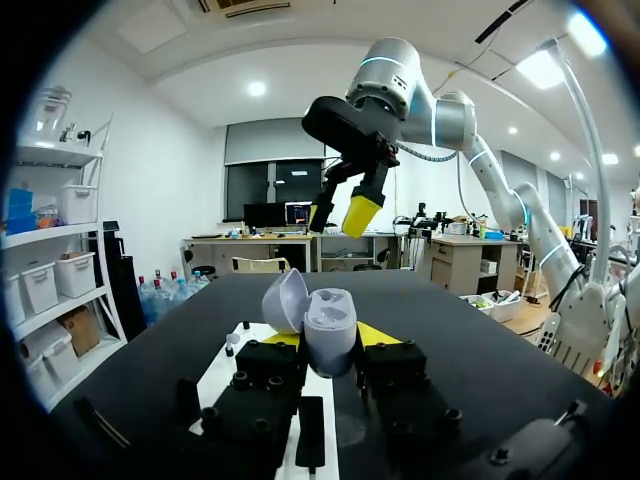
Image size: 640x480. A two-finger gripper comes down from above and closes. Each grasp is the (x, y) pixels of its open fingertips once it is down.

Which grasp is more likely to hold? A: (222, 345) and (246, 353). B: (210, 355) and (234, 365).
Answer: A

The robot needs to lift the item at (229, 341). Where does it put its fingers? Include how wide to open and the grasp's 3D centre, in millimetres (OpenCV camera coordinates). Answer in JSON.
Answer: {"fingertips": [[222, 342], [246, 357]], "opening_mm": 56, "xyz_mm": [-132, 146, 243]}

